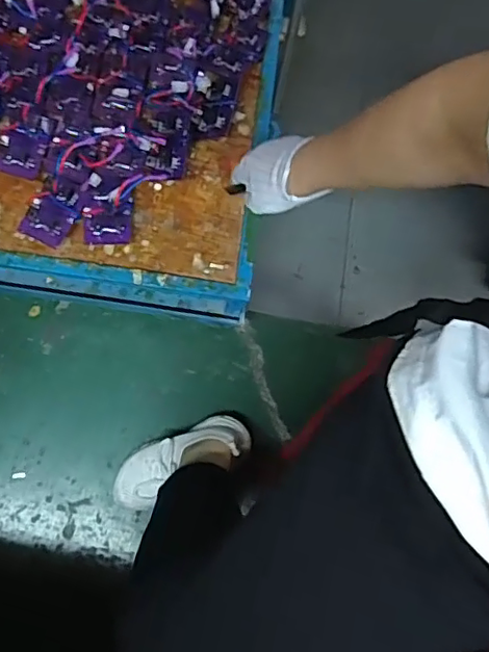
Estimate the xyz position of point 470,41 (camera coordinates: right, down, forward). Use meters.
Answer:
(0.521, -0.684, 1.449)

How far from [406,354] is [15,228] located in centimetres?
55.9

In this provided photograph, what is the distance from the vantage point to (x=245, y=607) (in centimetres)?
48.4

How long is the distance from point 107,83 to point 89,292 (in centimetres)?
31.4

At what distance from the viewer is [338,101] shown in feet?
5.305

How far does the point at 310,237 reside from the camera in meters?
1.075

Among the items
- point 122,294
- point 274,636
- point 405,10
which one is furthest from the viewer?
point 405,10

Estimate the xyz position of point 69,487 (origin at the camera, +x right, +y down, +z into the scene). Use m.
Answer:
(-0.295, 0.263, 0.932)

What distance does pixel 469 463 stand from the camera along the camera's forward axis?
16.27 inches

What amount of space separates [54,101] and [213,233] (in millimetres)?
303

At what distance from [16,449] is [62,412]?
98 millimetres

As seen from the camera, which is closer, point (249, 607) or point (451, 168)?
point (451, 168)

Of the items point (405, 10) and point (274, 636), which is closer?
point (274, 636)

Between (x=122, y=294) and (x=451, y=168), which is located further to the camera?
(x=122, y=294)

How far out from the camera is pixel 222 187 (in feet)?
2.730

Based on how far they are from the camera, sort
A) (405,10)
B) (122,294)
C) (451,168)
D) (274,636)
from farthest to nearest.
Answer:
(405,10)
(122,294)
(274,636)
(451,168)

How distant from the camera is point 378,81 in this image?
157.9 centimetres

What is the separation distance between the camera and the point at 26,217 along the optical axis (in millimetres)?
754

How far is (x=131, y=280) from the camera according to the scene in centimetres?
78.6

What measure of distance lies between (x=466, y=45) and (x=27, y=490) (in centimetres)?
139.9

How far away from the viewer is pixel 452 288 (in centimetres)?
111.5

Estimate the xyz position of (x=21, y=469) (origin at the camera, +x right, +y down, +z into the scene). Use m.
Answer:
(-0.375, 0.236, 0.924)

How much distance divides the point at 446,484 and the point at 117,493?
2.044 ft
